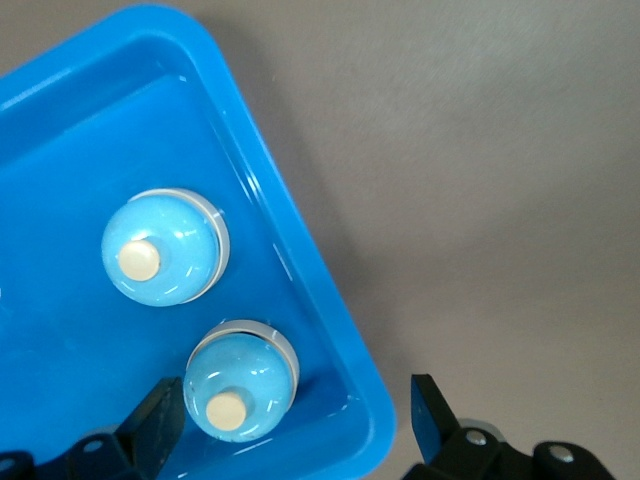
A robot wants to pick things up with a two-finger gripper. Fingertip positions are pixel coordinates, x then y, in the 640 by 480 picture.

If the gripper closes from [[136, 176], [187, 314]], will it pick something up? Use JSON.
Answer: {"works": true}

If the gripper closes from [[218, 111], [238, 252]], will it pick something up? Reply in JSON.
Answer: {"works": false, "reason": "misses"}

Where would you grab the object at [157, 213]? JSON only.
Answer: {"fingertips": [[138, 170], [203, 314]]}

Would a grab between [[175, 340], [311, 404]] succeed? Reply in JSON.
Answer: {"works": true}

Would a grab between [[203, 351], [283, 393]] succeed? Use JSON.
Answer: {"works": false, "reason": "too_narrow"}

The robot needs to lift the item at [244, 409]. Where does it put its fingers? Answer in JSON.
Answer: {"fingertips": [[174, 340], [312, 402]]}

